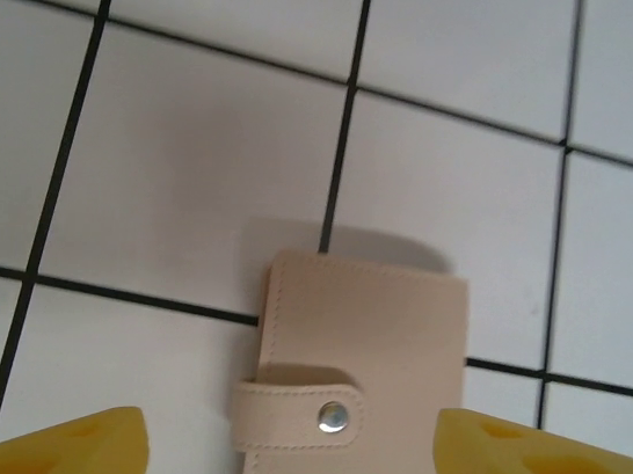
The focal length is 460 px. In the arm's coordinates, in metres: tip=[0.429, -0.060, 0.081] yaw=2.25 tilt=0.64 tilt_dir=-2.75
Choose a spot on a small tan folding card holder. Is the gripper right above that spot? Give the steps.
Small tan folding card holder: at (362, 387)
Where the gripper would land: (256, 395)
Offset right in the image ≈ 0.038 m
Offset up in the image ≈ 0.000 m
Image right, in the arm's axes = (cos(yaw), sin(yaw)) = (cos(2.25), sin(2.25)) = (-0.628, 0.778)
Image up, in the arm's axes = (-sin(yaw), cos(yaw)) = (-0.778, -0.628)
Move = offset right · image right + offset up · image up = 0.038 · (-0.628, 0.778) + 0.000 · (-0.778, -0.628) = (-0.024, 0.030) m
Goal = tip + move = (0.429, -0.060) + (-0.024, 0.030) = (0.405, -0.030) m
Distance to move = √((-0.024)² + 0.030²) = 0.038 m
Lined up (within 0.02 m)? 0.038 ≥ 0.02, so no
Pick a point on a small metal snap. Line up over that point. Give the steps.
Small metal snap: at (333, 417)
Where the gripper would land: (256, 395)
Offset right in the image ≈ 0.024 m
Offset up in the image ≈ -0.008 m
Image right, in the arm's axes = (cos(yaw), sin(yaw)) = (cos(2.25), sin(2.25)) = (-0.628, 0.778)
Image up, in the arm's axes = (-sin(yaw), cos(yaw)) = (-0.778, -0.628)
Move = offset right · image right + offset up · image up = 0.024 · (-0.628, 0.778) + (-0.008) · (-0.778, -0.628) = (-0.009, 0.024) m
Goal = tip + move = (0.429, -0.060) + (-0.009, 0.024) = (0.420, -0.036) m
Distance to move = √((-0.009)² + 0.024²) = 0.026 m
Already lined up (within 0.02 m)? 0.026 ≥ 0.02, so no
